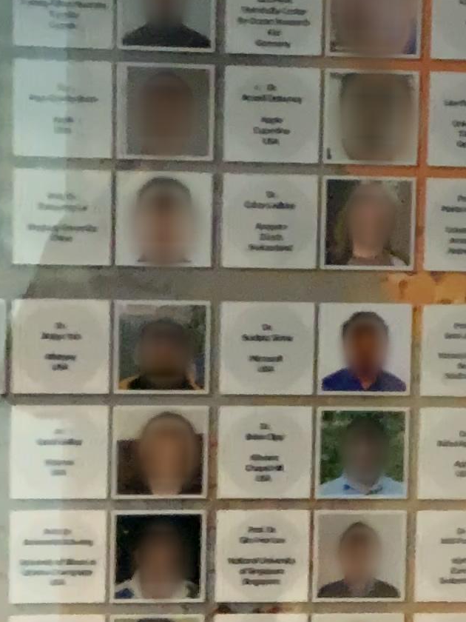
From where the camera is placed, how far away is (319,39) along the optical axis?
862 mm

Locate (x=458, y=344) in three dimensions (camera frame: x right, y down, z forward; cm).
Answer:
(17, 3, 90)

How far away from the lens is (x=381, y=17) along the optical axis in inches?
33.8

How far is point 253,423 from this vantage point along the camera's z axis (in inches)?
35.9

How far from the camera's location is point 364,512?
0.92 m

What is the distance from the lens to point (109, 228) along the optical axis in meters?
0.89

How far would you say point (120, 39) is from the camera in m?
0.87

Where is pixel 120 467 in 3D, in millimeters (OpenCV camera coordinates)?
(-83, 116, 920)

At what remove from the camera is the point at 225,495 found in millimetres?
920

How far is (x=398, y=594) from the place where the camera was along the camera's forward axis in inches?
36.6

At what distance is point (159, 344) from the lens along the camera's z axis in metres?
0.90
